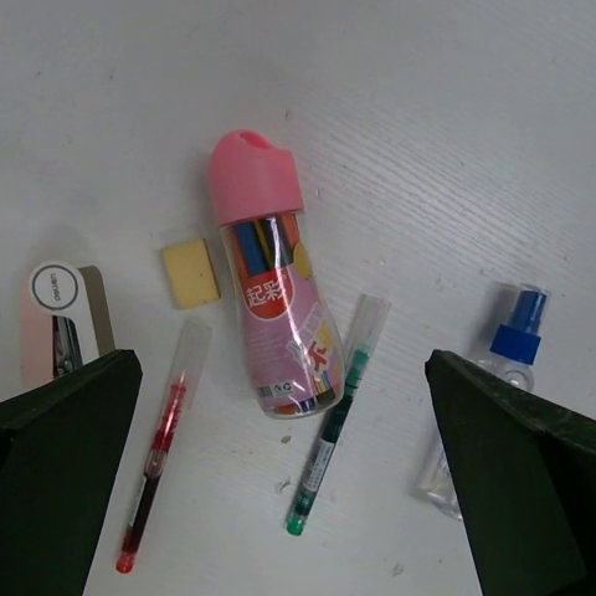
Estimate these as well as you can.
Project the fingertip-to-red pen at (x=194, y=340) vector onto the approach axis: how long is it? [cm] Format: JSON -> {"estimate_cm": 7}
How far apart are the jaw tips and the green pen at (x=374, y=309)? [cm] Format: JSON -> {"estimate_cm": 12}
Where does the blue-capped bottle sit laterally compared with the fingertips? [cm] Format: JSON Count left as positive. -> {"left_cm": -12}
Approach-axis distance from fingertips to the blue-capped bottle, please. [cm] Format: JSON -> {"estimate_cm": 6}
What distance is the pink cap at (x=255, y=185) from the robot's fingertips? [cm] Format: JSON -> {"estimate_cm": 9}
